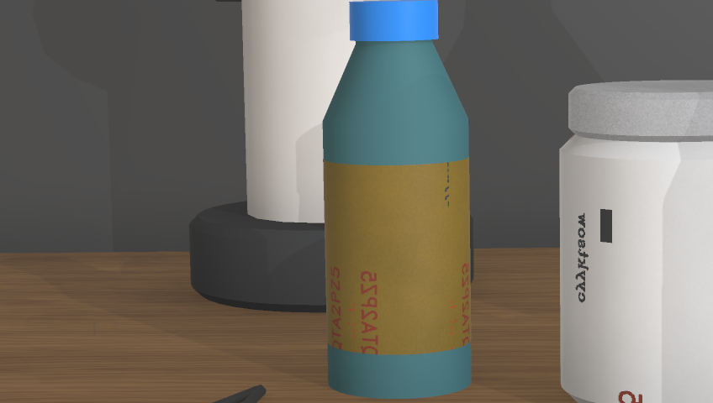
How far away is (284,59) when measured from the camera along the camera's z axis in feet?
2.480

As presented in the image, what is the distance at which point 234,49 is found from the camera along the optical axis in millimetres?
903

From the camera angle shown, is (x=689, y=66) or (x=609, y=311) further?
(x=689, y=66)

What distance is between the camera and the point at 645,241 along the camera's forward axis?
0.535 metres

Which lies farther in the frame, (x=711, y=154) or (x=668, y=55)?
(x=668, y=55)

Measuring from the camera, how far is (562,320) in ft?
1.866

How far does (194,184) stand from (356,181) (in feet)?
1.118

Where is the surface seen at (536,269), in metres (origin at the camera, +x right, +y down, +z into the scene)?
(0.086, 0.032, 0.841)

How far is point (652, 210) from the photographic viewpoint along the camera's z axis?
0.533 metres

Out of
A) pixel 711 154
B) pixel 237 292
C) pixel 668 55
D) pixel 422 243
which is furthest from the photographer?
pixel 668 55

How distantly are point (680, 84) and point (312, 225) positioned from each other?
22.6 cm

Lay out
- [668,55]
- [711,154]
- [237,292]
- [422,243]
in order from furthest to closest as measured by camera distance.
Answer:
[668,55] > [237,292] > [422,243] > [711,154]

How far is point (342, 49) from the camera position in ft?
2.466

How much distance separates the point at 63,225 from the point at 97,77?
0.261 feet

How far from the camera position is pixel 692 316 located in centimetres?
53.5

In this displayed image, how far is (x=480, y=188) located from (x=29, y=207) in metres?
0.235

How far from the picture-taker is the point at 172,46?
90.4 cm

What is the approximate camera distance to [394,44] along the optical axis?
58.4 centimetres

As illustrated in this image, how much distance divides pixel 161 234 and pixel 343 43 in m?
0.209

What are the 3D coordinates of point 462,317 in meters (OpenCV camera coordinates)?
(0.036, 0.039, 0.596)

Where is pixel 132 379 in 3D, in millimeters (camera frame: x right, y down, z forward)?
(-79, 63, 623)

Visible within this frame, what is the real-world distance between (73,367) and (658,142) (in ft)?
0.781
